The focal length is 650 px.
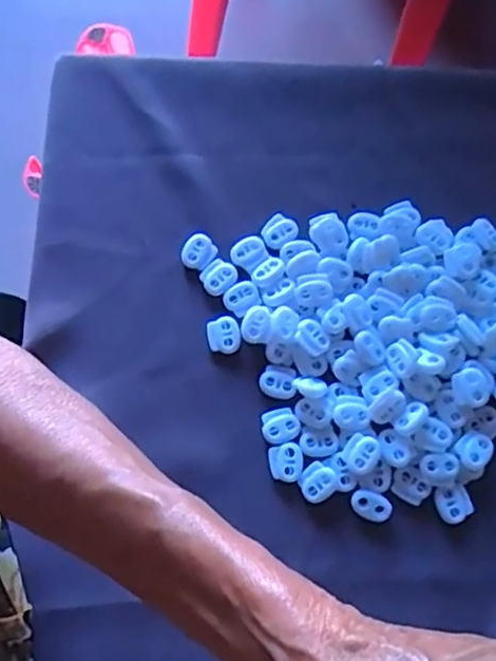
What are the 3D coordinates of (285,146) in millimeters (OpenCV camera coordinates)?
(24, -118, 418)

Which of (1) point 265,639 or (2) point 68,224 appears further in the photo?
(2) point 68,224

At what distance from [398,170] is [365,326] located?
10.9 cm

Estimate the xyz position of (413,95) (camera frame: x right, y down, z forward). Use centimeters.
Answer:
(10.7, -15.2, 42.6)

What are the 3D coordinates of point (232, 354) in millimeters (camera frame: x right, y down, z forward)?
(-9, 14, 390)

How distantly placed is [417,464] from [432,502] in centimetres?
2.3

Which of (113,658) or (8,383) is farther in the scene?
(113,658)

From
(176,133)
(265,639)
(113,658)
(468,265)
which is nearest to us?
(265,639)

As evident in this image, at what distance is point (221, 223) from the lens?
1.338 ft

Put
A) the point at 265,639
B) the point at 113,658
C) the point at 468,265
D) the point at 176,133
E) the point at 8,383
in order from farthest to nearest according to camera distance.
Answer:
the point at 176,133, the point at 468,265, the point at 113,658, the point at 8,383, the point at 265,639

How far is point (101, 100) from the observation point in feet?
1.393

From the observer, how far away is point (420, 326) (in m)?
0.384

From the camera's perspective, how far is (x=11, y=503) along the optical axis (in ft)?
0.871

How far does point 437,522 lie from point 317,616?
0.674 feet

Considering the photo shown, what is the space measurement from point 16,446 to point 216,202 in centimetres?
22.4

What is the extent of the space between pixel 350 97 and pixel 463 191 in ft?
0.310

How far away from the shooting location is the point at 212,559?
204 mm

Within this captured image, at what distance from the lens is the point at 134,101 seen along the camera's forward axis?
0.426m

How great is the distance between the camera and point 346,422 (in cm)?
37.7

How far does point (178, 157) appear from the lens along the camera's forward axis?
422 mm

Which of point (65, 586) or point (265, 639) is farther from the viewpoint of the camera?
point (65, 586)

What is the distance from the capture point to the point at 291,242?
404 mm

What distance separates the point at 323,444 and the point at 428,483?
0.206 feet
